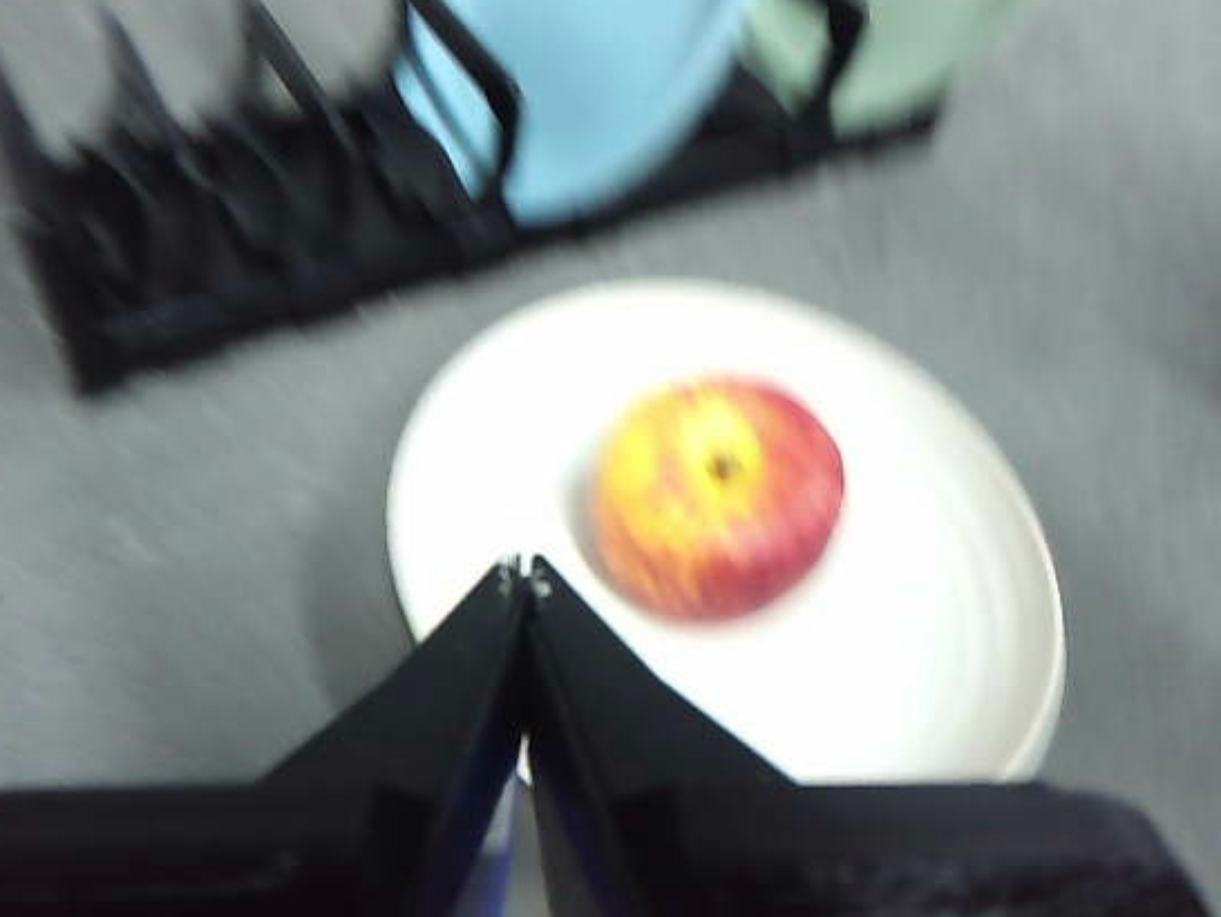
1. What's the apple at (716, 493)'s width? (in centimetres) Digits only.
7.2
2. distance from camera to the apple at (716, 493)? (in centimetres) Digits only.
27.6
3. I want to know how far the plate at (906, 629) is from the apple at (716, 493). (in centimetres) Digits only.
8.6
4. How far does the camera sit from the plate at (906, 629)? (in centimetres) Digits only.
31.2
